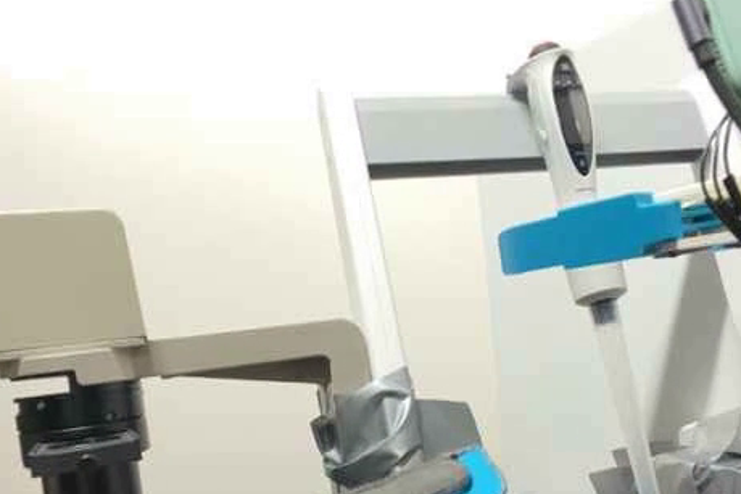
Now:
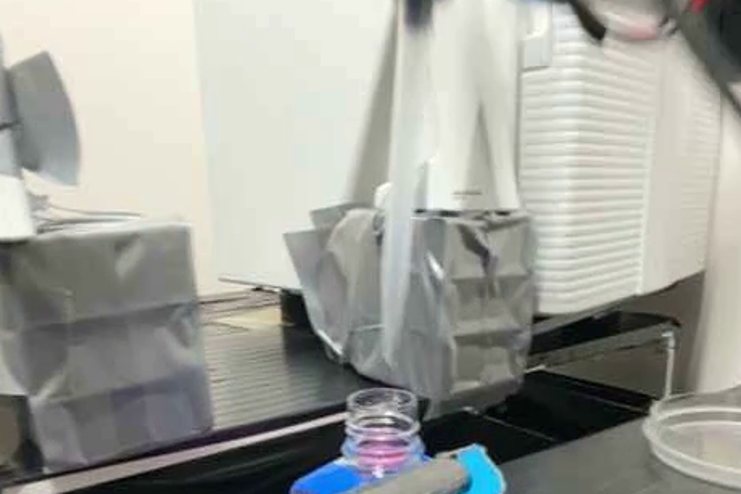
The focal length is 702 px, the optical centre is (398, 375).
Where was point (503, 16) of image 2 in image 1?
out of view
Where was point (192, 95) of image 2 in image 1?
[467, 328]
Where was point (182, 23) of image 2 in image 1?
[459, 271]
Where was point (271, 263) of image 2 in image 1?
[566, 490]
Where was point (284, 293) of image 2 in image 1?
out of view
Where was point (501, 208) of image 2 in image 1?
out of view
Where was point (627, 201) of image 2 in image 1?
out of view
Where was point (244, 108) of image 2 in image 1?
[536, 355]
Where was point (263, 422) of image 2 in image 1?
out of view
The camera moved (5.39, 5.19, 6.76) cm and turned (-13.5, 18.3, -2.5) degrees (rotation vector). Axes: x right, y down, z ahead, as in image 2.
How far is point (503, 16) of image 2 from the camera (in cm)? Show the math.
Match in image 1: out of view, so can't triangulate
Depth: about 46.0 cm
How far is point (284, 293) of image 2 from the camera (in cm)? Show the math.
Match in image 1: out of view, so can't triangulate
Depth: about 72.4 cm
